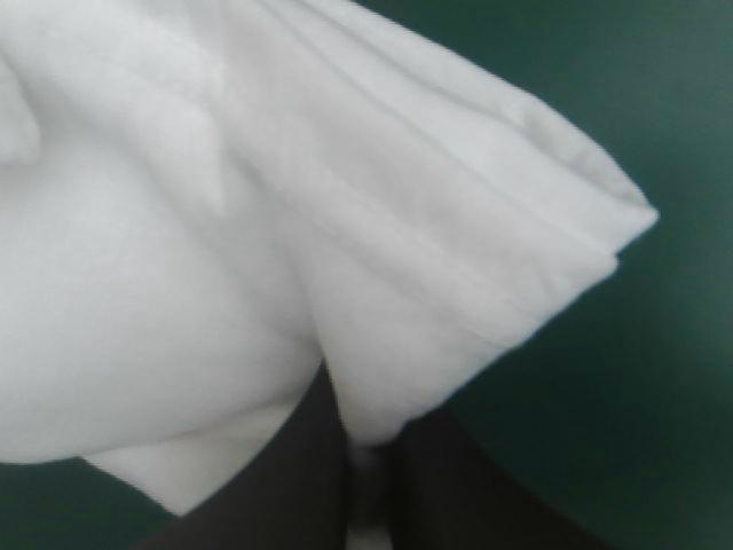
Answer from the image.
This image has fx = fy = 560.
depth from camera for point (722, 253)
Roughly is fine. -> approximately 102 millimeters
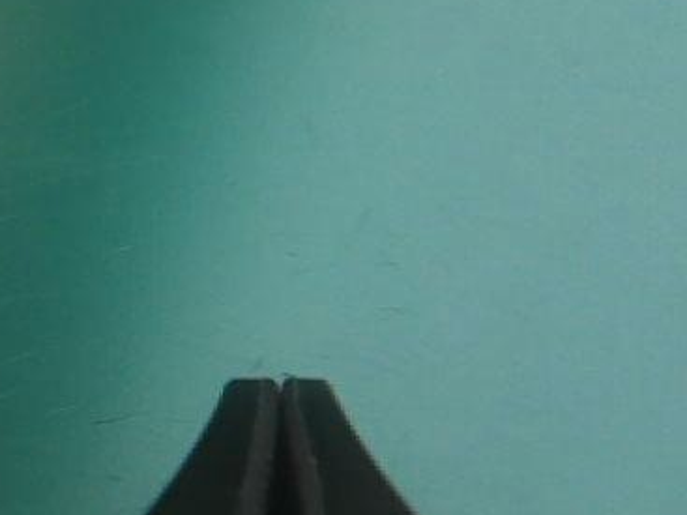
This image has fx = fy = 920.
depth from camera for point (115, 294)
Roughly is fine. -> approximately 415 millimeters
